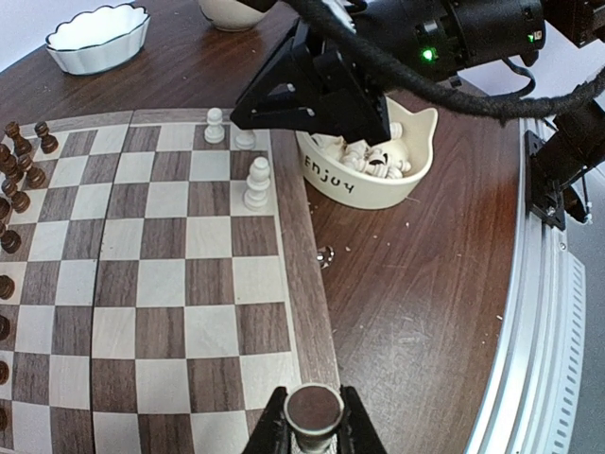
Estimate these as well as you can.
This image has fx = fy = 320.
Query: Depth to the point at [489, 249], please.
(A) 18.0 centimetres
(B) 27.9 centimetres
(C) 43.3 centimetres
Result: (B)
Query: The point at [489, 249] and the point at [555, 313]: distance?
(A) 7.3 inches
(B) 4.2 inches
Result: (B)
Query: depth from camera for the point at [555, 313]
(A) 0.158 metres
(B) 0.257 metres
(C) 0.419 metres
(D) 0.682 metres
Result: (B)
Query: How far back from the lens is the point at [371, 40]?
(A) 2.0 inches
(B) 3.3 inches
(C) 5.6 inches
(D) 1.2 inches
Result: (C)
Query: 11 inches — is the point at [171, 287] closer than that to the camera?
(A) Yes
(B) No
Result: (A)
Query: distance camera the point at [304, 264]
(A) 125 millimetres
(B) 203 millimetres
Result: (B)
